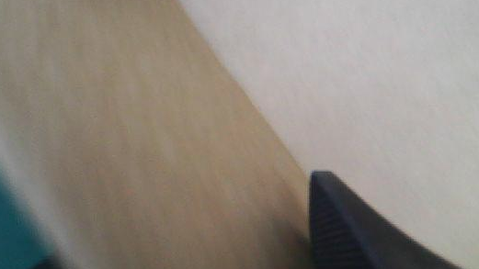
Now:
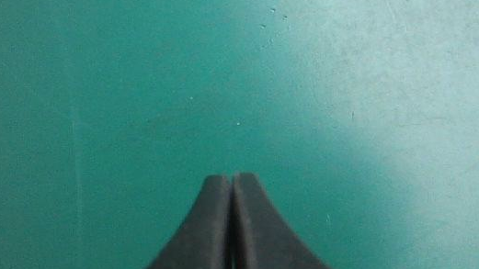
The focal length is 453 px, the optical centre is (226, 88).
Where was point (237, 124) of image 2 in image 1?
out of view
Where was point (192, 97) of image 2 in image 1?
out of view
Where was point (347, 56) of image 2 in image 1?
out of view
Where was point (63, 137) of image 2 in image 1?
out of view
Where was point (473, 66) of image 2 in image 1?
out of view
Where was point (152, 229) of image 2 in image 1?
out of view
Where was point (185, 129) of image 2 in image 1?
out of view
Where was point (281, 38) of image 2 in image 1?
out of view
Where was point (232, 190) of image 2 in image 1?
on the gripper
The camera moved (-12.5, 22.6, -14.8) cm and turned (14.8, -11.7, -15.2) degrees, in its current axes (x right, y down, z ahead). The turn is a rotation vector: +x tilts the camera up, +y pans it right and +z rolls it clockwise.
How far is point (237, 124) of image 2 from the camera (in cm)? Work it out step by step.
Match in image 1: out of view, so can't triangulate
Estimated depth ≈ 32.4 cm
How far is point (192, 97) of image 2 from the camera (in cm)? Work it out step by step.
Match in image 1: out of view, so can't triangulate
Estimated depth ≈ 33.6 cm
